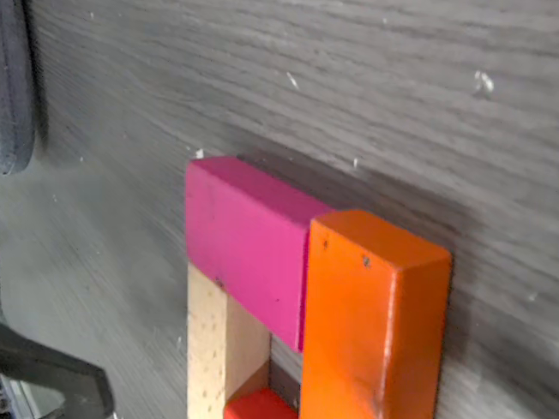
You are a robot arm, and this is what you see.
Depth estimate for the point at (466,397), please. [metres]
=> 0.109 m
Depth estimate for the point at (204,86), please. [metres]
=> 0.188 m
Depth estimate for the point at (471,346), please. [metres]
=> 0.106 m
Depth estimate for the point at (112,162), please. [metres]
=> 0.279 m
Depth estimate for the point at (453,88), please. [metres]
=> 0.101 m
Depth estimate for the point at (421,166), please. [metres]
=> 0.111 m
